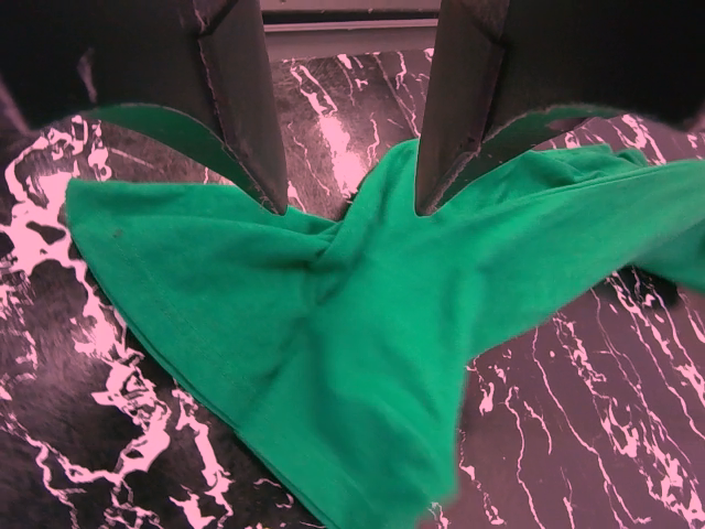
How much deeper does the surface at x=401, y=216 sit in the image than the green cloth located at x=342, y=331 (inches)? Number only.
1.7
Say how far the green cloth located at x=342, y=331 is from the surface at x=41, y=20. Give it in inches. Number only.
8.8
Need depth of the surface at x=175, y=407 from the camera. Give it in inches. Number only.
8.5
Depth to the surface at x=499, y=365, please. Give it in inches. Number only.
12.4
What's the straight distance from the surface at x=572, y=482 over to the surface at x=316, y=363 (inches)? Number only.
8.7
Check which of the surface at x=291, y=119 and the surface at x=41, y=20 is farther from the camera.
surface at x=291, y=119
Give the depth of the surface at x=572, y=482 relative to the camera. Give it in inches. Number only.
12.3
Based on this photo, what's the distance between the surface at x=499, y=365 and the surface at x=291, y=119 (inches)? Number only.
9.2
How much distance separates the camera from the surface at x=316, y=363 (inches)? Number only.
9.6
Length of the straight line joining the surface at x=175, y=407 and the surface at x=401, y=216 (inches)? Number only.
7.0
